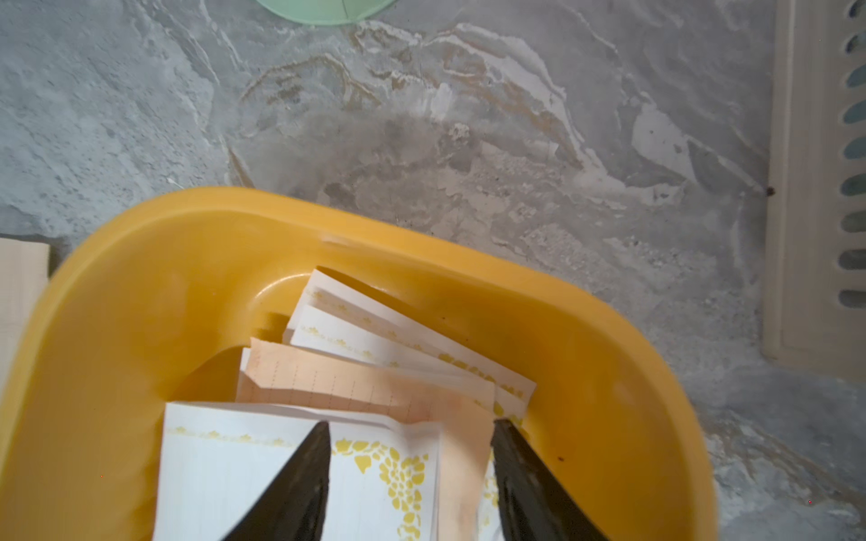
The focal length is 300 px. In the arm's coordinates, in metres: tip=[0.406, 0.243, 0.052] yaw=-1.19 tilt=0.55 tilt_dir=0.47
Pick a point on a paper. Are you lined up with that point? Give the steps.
Paper: pixel (355, 388)
Where the gripper would land: (420, 414)
Gap right in the image ~ -0.026 m
Gap up in the image ~ 0.008 m
Image right, in the arm's axes = (cos(yaw), sin(yaw)) = (cos(-1.19), sin(-1.19)) = (0.372, -0.928)
Image up, in the arm's axes = (-sin(yaw), cos(yaw)) = (0.928, 0.372)
Move = gap right * image right + gap up * image up = -0.026 * (0.372, -0.928) + 0.008 * (0.928, 0.372) = (-0.002, 0.027) m
New position = tip + move = (0.406, 0.243) + (-0.002, 0.027) = (0.404, 0.270) m
Length of the move = sqrt((-0.002)**2 + 0.027**2) = 0.027 m
Lined up (within 0.02 m)? 0.027 >= 0.02, so no
